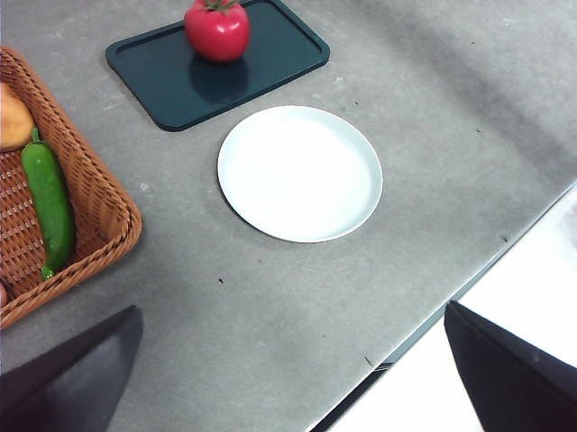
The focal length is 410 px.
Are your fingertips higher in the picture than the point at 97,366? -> Yes
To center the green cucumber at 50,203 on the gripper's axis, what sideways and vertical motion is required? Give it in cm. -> 22.5 cm to the left, then 5.0 cm down
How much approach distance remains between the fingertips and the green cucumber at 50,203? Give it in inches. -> Around 9.9 in
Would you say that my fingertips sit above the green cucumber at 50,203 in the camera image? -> No
